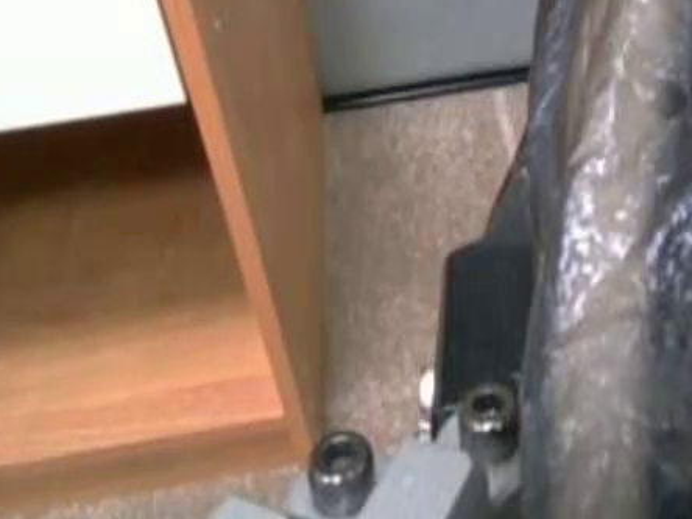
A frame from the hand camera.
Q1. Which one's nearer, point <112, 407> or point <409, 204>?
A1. point <112, 407>

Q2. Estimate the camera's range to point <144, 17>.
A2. 0.320 m

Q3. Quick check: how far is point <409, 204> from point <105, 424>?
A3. 0.282 m

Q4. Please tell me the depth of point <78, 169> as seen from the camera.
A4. 0.699 m

